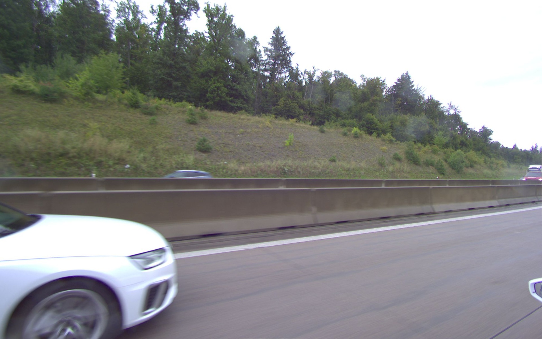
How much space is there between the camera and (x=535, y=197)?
17.4 metres

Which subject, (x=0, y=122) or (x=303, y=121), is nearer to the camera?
(x=0, y=122)

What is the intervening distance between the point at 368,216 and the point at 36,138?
28977 millimetres

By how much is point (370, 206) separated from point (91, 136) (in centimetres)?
2881

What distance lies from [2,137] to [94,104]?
10473 mm

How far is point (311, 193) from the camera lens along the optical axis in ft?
26.2

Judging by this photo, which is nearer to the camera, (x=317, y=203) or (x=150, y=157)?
(x=317, y=203)

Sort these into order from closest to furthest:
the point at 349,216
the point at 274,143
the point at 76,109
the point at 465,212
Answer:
1. the point at 349,216
2. the point at 465,212
3. the point at 76,109
4. the point at 274,143

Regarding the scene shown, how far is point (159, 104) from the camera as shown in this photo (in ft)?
126

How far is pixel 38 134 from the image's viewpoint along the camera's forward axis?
24.2 m

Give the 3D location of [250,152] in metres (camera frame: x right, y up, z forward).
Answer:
(-2.93, 2.42, 36.41)

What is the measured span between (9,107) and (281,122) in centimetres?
3528

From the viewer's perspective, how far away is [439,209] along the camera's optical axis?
11.3 metres

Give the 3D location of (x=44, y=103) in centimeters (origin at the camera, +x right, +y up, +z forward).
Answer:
(-2469, 702, 2996)

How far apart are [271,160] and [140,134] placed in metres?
15.8

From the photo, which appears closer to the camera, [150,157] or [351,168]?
[150,157]

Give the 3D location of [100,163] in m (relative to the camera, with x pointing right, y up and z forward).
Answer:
(-15.79, 0.69, 25.46)

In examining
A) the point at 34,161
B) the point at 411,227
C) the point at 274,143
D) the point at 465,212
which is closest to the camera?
the point at 411,227

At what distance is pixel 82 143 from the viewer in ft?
81.7

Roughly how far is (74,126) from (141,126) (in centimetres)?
632

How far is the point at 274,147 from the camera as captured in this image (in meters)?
39.9

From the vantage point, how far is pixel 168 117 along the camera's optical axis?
3667cm

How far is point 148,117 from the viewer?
34684mm
